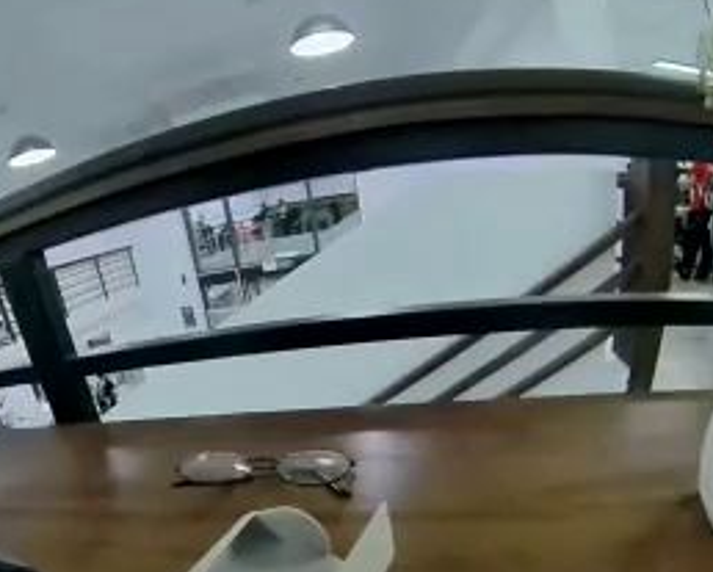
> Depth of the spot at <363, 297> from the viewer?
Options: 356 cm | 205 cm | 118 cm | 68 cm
205 cm
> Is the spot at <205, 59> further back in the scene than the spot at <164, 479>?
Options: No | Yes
Yes
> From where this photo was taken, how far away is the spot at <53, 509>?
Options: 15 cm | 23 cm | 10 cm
23 cm
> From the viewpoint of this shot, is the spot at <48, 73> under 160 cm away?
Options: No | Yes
No
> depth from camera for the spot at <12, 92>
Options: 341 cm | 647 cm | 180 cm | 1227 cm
341 cm
